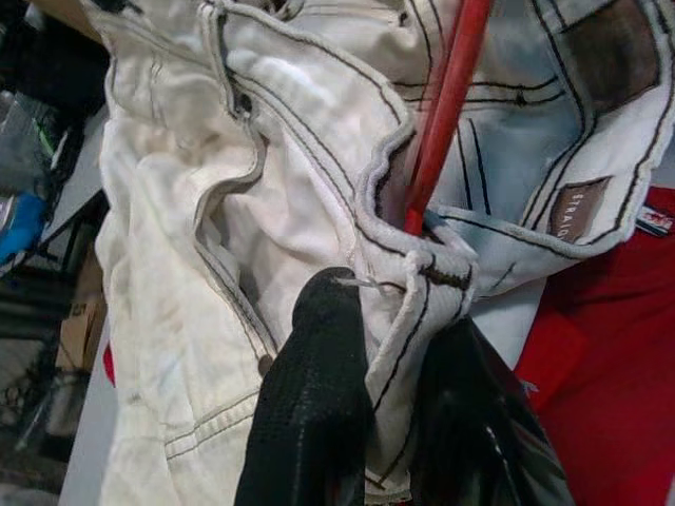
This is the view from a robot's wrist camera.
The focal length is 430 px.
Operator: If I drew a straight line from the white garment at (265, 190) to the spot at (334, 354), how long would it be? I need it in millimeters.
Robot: 106 mm
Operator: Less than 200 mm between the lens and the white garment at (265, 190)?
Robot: Yep
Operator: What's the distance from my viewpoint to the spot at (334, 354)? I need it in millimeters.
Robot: 60 mm
